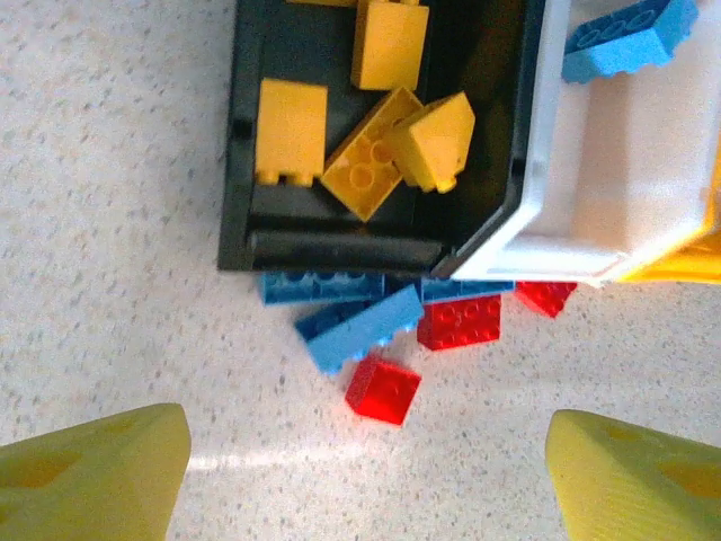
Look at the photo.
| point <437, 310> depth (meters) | 0.25 |
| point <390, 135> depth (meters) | 0.21 |
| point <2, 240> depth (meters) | 0.19 |
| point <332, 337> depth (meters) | 0.22 |
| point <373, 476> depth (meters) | 0.28 |
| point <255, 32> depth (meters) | 0.14 |
